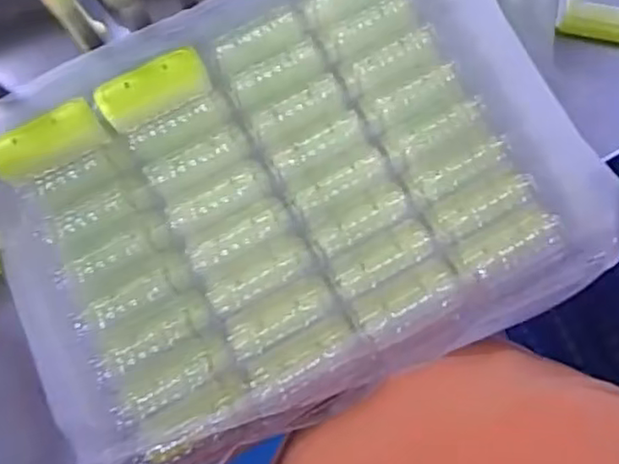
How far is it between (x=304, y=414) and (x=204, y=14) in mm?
297

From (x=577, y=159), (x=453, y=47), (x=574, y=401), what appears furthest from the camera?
(x=453, y=47)

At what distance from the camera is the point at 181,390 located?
416mm

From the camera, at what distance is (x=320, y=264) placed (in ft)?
1.53

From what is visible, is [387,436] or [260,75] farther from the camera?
[260,75]

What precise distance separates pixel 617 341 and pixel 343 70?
494 millimetres

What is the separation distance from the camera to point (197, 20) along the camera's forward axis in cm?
48.8

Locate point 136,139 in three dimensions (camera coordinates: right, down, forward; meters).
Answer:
(-0.117, -0.064, 0.442)

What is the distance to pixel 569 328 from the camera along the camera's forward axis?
0.89 meters

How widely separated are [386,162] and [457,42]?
0.11 metres

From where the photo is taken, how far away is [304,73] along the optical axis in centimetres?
46.4

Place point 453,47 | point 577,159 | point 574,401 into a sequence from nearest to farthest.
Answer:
point 574,401 < point 577,159 < point 453,47

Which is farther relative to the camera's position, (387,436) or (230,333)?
(230,333)

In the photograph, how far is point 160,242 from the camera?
46.1cm

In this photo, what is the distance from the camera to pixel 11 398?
57.7cm

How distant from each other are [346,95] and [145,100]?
0.15 m

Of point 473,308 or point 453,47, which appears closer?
point 473,308

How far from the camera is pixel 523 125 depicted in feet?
1.54

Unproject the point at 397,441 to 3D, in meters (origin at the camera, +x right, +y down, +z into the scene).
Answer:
(0.045, 0.106, 0.350)

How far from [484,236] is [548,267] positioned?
4.7 centimetres

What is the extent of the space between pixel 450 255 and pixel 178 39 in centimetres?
25.9

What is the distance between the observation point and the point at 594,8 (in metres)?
0.55

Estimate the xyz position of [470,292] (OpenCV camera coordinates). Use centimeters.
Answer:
(10.9, 3.9, 44.6)
